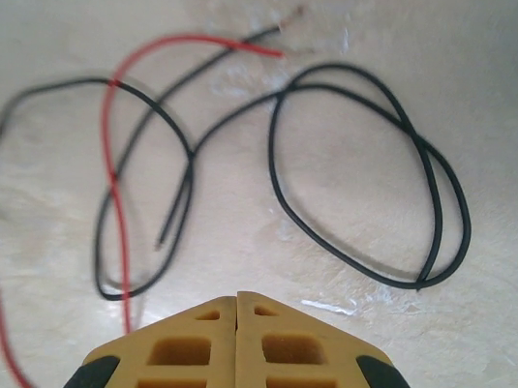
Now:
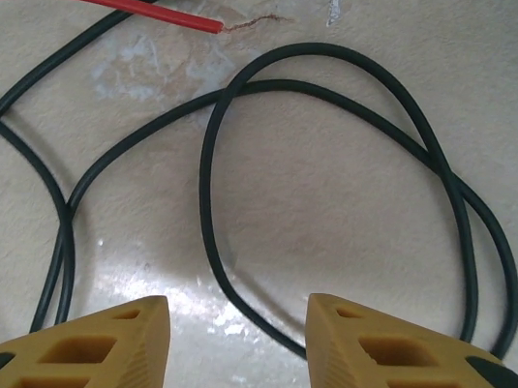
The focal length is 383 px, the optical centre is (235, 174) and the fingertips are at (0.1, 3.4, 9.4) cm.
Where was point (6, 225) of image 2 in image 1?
[153, 169]
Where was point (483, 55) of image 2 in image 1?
[433, 68]
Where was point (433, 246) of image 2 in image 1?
[411, 182]
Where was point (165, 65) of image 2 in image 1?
[250, 77]
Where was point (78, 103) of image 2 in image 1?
[201, 98]
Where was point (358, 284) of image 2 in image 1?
[365, 207]
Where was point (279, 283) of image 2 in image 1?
[315, 206]
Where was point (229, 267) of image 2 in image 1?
[286, 195]
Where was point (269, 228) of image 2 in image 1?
[309, 171]
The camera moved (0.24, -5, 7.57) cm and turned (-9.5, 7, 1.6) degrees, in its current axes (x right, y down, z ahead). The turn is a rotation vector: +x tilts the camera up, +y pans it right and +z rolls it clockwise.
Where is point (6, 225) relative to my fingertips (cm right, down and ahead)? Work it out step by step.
Same point in image 1: (153, 169)
Lens distortion: small
With the camera's turn undone = (153, 169) rotated by (9.5, -7, -1.6) degrees = (100, 106)
Parallax in y = 106 - 225 = -119 px
Pixels from centre = 106 - 174 = -68 px
Depth = (focal length × move down - pixels from centre × move ahead) / parallax = (383 × (-5) - (-68) × 7.57) / (-119) = (-1915 - (-514.76)) / (-119) = -1400.24 / (-119) = 11.8 cm
Right of the camera = (x - centre x) × depth / focal length = (6 - 235) × 11.8 / 383 = -7.1 cm
Down from the camera = (y - centre y) × depth / focal length = (225 - 174) × 11.8 / 383 = 1.6 cm
From the fingertips = (right, down, depth) - fingertips = (-7.1, 1.6, 11.8) - (0.1, 3.4, 9.4) = (-7.2, -1.8, 2.4) cm
Between the fingers? no
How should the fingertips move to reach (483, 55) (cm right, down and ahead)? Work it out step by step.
Same point in image 1: (433, 68)
Lens distortion: small
With the camera's turn undone = (433, 68) rotated by (9.5, -7, -1.6) degrees = (383, -1)
Parallax in x = 383 - 483 = -100 px
Pixels from centre = 383 - 235 = 148 px
Depth = (focal length × move right - pixels from centre × move ahead) / parallax = (383 × 0.24 - 148 × 7.57) / (-100) = (91.92 - 1120.36) / (-100) = -1028.44 / (-100) = 10.3 cm
Right of the camera = (x - centre x) × depth / focal length = (483 - 235) × 10.3 / 383 = 6.7 cm
Down from the camera = (y - centre y) × depth / focal length = (55 - 174) × 10.3 / 383 = -3.2 cm
From the fingertips = (right, down, depth) - fingertips = (6.7, -3.2, 10.3) - (0.1, 3.4, 9.4) = (6.6, -6.6, 0.9) cm
Between the fingers? no
